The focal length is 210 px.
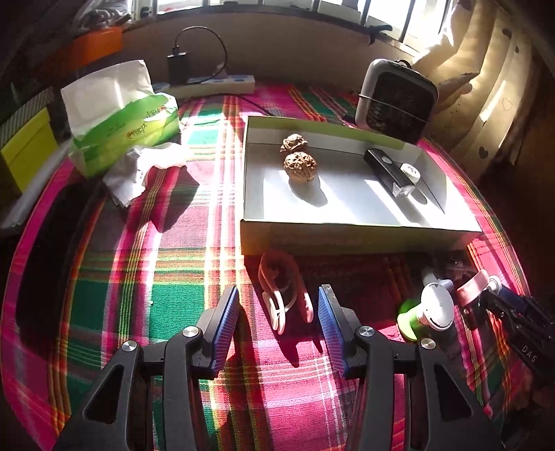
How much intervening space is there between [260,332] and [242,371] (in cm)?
2.6

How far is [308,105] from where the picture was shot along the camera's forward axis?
0.332 meters

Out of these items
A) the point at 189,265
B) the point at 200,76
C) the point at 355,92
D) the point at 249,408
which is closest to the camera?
the point at 249,408

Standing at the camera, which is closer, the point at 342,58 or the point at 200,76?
the point at 200,76

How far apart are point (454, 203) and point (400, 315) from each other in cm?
16.6

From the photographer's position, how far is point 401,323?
122mm

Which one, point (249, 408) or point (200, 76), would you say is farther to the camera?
point (200, 76)

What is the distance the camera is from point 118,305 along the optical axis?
109 mm

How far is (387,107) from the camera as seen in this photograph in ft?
0.776

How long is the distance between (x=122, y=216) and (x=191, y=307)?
105 mm

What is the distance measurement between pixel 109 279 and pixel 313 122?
0.782ft

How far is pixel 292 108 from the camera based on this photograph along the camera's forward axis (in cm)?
31.4

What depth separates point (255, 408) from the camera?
0.289 ft

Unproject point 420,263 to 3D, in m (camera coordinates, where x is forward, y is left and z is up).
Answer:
(0.157, -0.127, -0.025)

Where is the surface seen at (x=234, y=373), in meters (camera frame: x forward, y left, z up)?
(0.099, 0.023, -0.076)

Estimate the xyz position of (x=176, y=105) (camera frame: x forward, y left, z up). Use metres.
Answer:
(0.204, 0.123, 0.160)

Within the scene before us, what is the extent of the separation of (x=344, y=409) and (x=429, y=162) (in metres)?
0.288

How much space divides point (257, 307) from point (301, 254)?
0.154 ft

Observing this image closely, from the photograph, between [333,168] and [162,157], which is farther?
[333,168]

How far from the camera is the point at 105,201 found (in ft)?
0.510

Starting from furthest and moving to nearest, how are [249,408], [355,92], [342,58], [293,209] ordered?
[355,92] > [342,58] > [293,209] > [249,408]

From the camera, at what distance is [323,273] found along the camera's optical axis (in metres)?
0.143

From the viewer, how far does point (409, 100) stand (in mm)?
217
